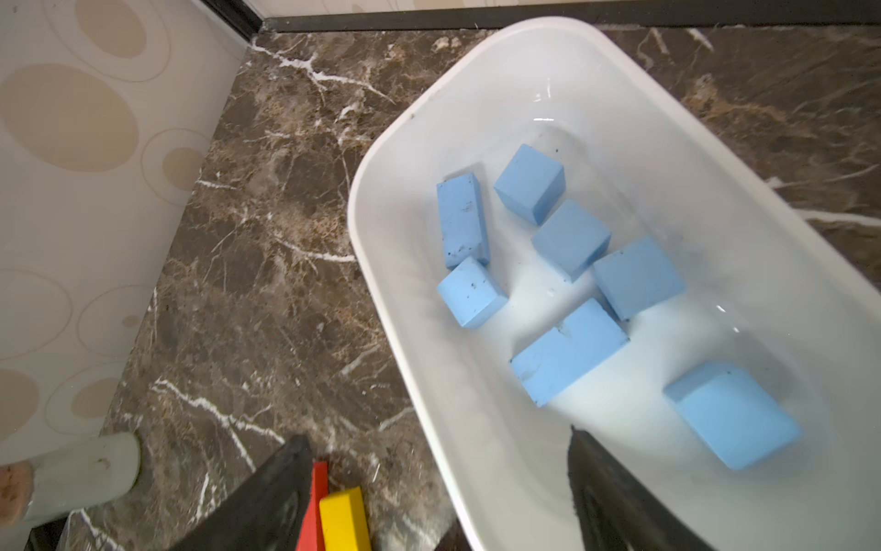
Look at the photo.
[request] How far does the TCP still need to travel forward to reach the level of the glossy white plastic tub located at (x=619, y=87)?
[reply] It's 106 millimeters.
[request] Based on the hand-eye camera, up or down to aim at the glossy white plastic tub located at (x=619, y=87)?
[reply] Move the hand up.
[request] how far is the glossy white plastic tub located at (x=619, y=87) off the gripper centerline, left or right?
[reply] About 85 millimeters right.
